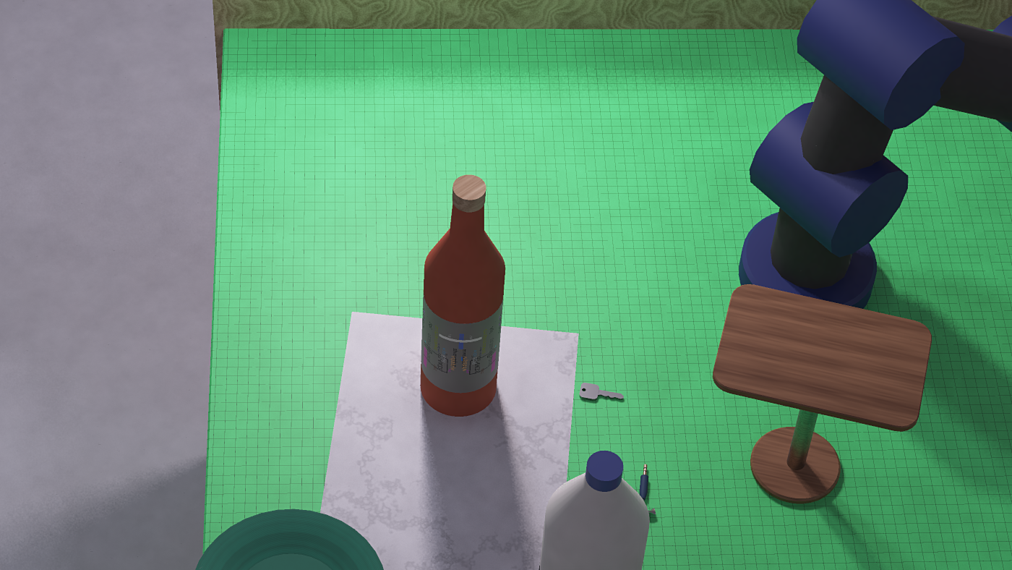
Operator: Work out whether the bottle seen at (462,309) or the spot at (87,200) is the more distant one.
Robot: spot at (87,200)
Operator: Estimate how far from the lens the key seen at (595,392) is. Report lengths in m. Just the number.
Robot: 2.35
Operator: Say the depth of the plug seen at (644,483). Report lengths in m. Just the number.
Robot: 2.28
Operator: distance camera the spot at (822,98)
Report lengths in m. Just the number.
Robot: 2.25
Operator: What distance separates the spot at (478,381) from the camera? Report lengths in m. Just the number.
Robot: 2.29
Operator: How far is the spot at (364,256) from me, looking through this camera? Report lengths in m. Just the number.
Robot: 2.45
